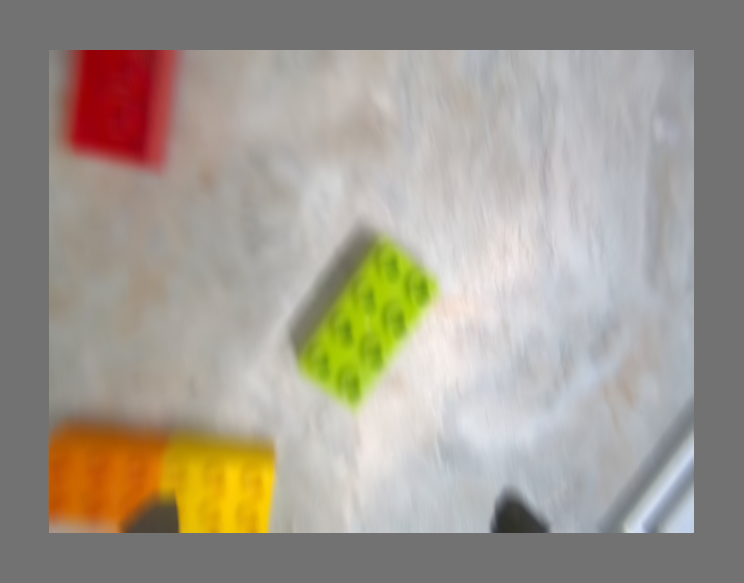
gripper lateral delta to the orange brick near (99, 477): 9.6 cm left.
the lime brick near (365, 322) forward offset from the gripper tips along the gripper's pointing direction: 9.7 cm.
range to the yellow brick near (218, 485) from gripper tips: 10.8 cm.
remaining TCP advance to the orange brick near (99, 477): 5.8 cm.
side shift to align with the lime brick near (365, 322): 1.3 cm right.
